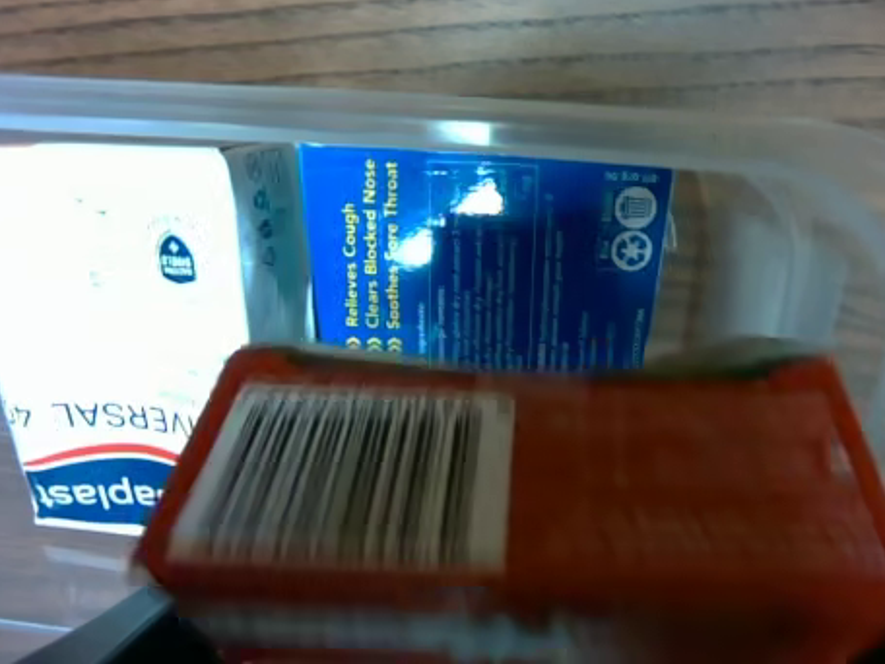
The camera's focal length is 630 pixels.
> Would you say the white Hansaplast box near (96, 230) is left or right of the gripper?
Left
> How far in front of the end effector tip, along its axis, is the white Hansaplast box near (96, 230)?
6.5 cm
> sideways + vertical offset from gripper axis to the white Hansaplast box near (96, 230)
9.6 cm to the left; 2.9 cm up
